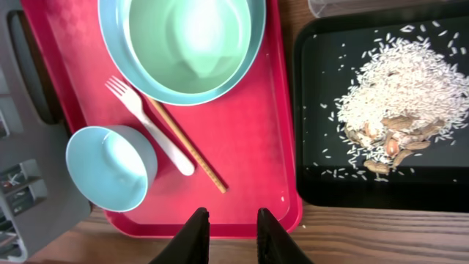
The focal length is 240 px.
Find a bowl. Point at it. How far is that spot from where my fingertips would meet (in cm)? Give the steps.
Where the fingertips would meet: at (231, 218), depth ≈ 9.5 cm
Bowl: at (111, 156), depth ≈ 34.8 cm
Ahead = object depth - fingertip depth = 34.8 - 9.5 = 25.3 cm
Right of the fingertips ≈ -17.7 cm
Down from the fingertips ≈ 0.2 cm
Distance = √(ahead² + right² + down²) = √(25.3² + (-17.7)² + 0.2²) = 30.9 cm
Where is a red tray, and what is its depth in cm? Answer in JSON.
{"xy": [238, 127], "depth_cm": 28.9}
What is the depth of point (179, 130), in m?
0.307
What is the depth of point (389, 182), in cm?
26.9
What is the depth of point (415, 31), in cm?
22.0
